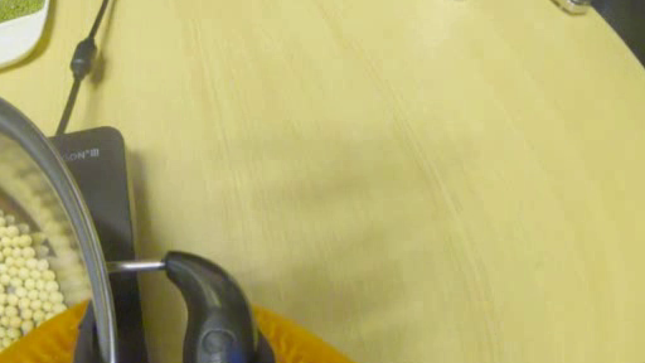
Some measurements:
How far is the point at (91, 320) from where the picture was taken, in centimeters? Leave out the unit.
10.4
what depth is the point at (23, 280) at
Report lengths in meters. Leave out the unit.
0.155
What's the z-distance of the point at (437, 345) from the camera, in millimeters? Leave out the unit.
238
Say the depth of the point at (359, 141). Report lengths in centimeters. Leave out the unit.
30.4
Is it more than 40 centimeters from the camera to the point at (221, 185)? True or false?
false
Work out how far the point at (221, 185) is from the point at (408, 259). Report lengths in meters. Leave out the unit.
0.139
